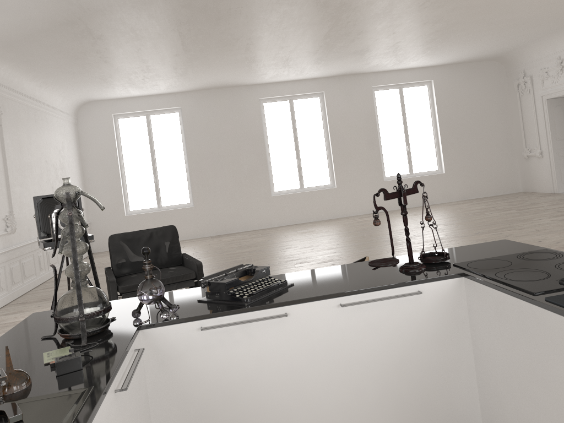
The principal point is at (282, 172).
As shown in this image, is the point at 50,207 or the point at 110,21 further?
the point at 110,21

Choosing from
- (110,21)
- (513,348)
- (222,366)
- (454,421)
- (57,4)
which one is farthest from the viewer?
(110,21)

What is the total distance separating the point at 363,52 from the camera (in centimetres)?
1068

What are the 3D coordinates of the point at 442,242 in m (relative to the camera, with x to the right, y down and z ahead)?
(2.56, 1.12, 7.76)

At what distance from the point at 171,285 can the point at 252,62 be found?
6304 mm

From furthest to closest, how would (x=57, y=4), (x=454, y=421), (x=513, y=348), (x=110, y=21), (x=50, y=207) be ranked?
(x=110, y=21), (x=57, y=4), (x=50, y=207), (x=454, y=421), (x=513, y=348)

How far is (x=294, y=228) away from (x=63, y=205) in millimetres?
10266

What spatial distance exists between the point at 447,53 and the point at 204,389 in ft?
37.8

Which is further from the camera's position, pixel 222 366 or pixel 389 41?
pixel 389 41

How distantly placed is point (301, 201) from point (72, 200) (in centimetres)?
1116

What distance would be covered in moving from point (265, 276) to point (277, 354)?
43cm

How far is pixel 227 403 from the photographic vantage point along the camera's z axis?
82.1 inches

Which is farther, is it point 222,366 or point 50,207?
point 50,207

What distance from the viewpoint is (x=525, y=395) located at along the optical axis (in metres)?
1.86

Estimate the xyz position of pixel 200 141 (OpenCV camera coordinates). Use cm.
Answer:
(-214, -82, 1273)

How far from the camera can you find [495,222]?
29.7 feet

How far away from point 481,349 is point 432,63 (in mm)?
12016

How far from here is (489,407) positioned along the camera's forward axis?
7.04 feet

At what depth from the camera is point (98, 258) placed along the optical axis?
1122 cm

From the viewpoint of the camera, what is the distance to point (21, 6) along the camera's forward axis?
5.88 metres

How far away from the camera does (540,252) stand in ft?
7.89

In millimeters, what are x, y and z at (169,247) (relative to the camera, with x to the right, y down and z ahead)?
(-1356, 904, 5864)

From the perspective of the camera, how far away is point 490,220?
938 centimetres
